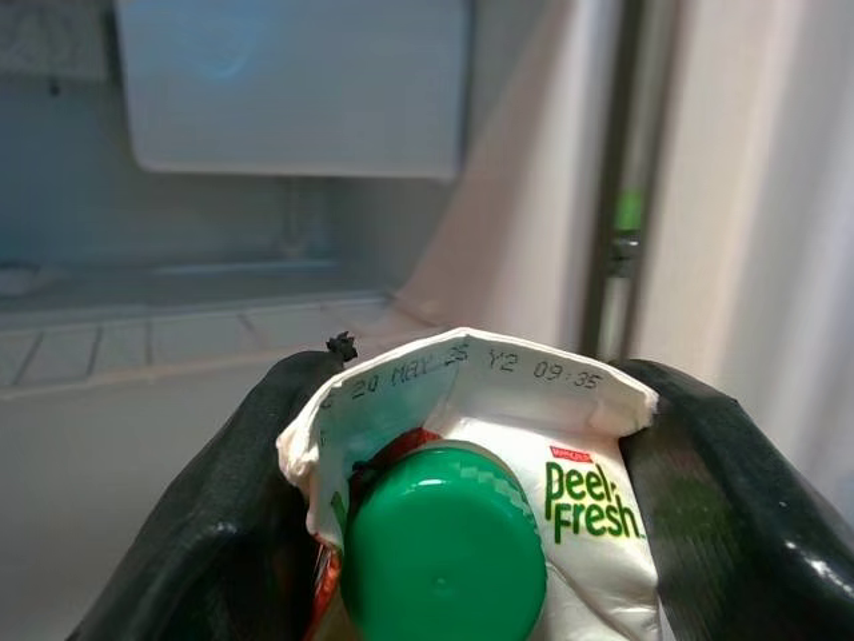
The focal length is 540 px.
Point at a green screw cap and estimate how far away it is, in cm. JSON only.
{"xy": [467, 522], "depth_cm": 6.5}
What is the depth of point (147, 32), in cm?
23.1
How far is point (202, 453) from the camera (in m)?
0.065
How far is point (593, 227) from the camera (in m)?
0.267
